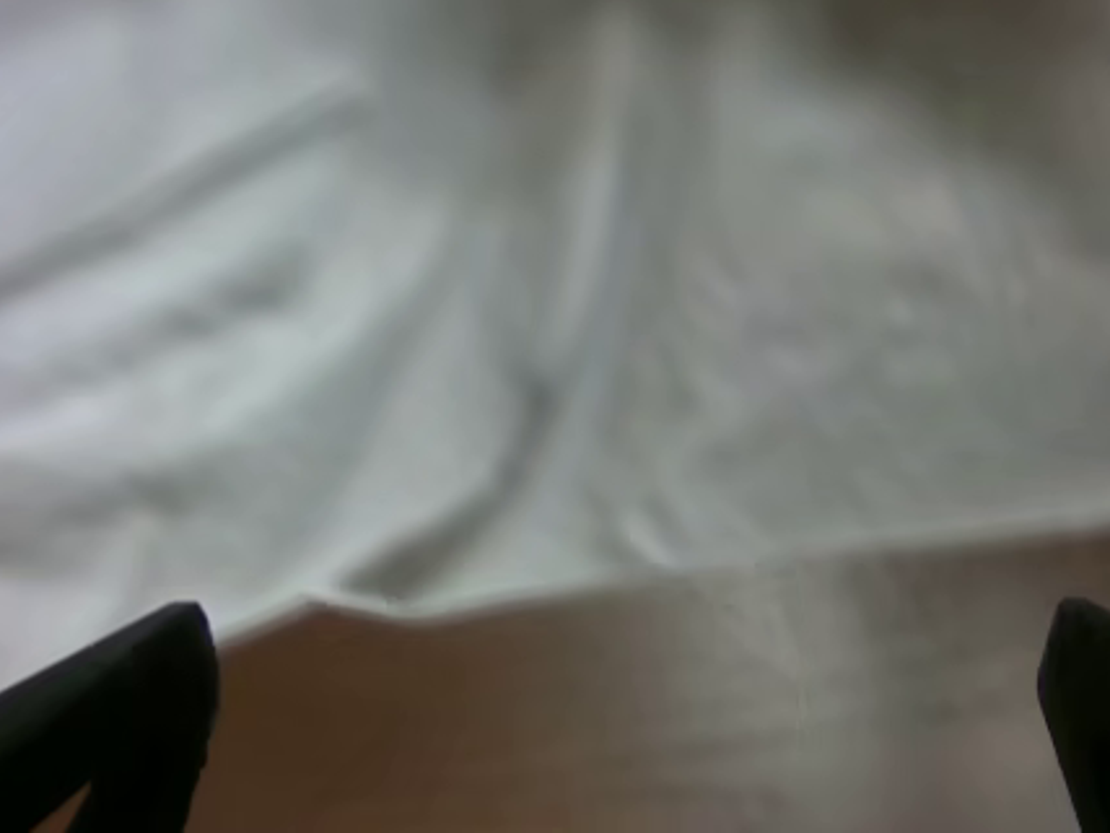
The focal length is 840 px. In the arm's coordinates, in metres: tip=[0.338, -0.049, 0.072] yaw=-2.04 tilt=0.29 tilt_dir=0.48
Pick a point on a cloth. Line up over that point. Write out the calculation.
Cloth: pixel (436, 258)
Going straight down, the gripper lands at: (718, 431)
Error right in the picture ~ -0.061 m
Error up in the picture ~ 0.033 m
Picture right, in the arm's axes = (cos(yaw), sin(yaw)) = (cos(-2.04), sin(-2.04)) = (-0.452, -0.892)
Picture up, in the arm's axes = (-sin(yaw), cos(yaw)) = (0.892, -0.452)
Move = error right * picture right + error up * picture up = -0.061 * (-0.452, -0.892) + 0.033 * (0.892, -0.452) = (0.057, 0.039) m
Target = tip + move = (0.338, -0.049) + (0.057, 0.039) = (0.395, -0.010) m
Distance to move = sqrt(0.057**2 + 0.039**2) = 0.069 m
Already lined up (within 0.02 m)? 0.069 >= 0.02, so no
